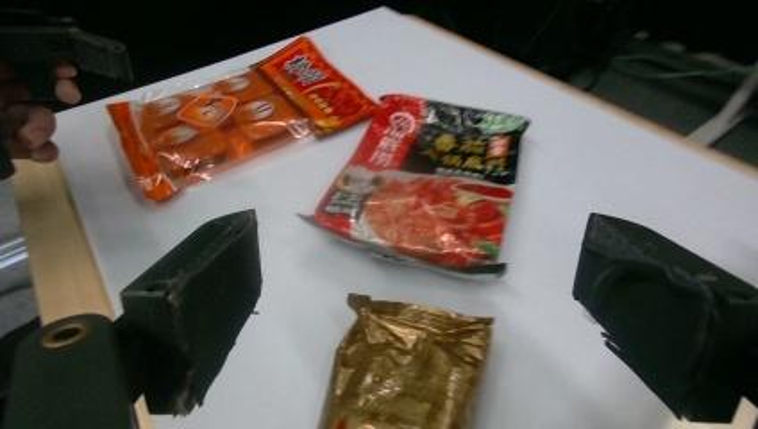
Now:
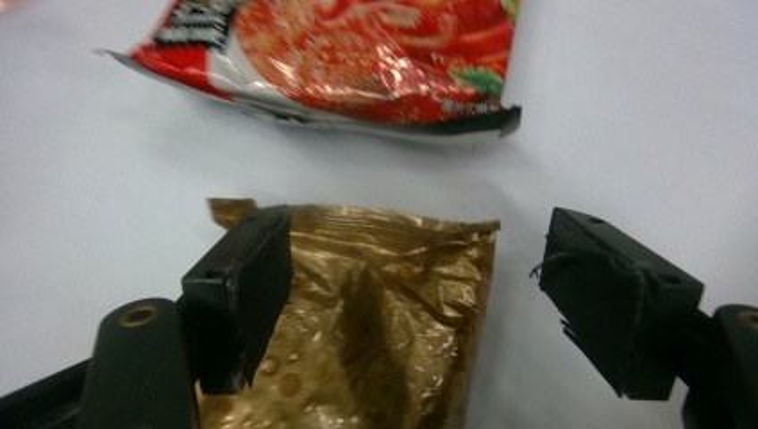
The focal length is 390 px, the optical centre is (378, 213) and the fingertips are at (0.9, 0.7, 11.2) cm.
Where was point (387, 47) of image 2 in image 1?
[441, 227]
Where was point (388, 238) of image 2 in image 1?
[437, 323]
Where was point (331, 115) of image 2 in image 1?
[410, 258]
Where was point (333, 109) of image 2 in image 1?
[412, 255]
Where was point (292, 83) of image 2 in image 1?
[392, 240]
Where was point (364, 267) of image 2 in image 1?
[425, 336]
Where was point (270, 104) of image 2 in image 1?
[379, 249]
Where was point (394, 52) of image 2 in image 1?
[444, 230]
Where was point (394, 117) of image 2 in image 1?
[442, 262]
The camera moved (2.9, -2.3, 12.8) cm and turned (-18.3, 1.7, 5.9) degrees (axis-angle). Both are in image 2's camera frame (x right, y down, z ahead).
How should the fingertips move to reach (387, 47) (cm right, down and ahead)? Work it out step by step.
Same point in image 1: (441, 227)
Lens distortion: small
Without the rotation = (441, 227) rotated by (18.3, -1.7, -5.9) degrees = (426, 93)
Shift in y = 93 - 47 = 46 px
Pixels from centre = 93 - 213 = -120 px
Depth = (focal length * move down - pixels from centre * move ahead) / shift = (390 * (-2.3) - (-120) * 12.8) / 46 = (-897 - (-1536)) / 46 = 639 / 46 = 13.9 cm
Right of the camera = (x - centre x) * depth / focal length = (387 - 378) * 13.9 / 390 = 0.3 cm
Down from the camera = (y - centre y) * depth / focal length = (47 - 213) * 13.9 / 390 = -5.9 cm
Offset = (right, down, depth) - fingertips = (0.3, -5.9, 13.9) - (0.9, 0.7, 11.2) = (-0.6, -6.6, 2.7) cm
Between the fingers? no
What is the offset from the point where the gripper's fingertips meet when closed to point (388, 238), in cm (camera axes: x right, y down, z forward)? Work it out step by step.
Same point in image 1: (437, 323)
Lens distortion: small
Without the rotation = (437, 323) rotated by (18.3, -1.7, -5.9) degrees = (428, 190)
Shift in y = 190 - 238 = -48 px
Pixels from centre = 190 - 213 = -23 px
Depth = (focal length * move down - pixels from centre * move ahead) / shift = (390 * (-2.3) - (-23) * 12.8) / (-48) = (-897 - (-294.4)) / (-48) = -602.6 / (-48) = 12.6 cm
Right of the camera = (x - centre x) * depth / focal length = (388 - 378) * 12.6 / 390 = 0.3 cm
Down from the camera = (y - centre y) * depth / focal length = (238 - 213) * 12.6 / 390 = 0.8 cm
Offset = (right, down, depth) - fingertips = (0.3, 0.8, 12.6) - (0.9, 0.7, 11.2) = (-0.6, 0.1, 1.4) cm
Between the fingers? maybe
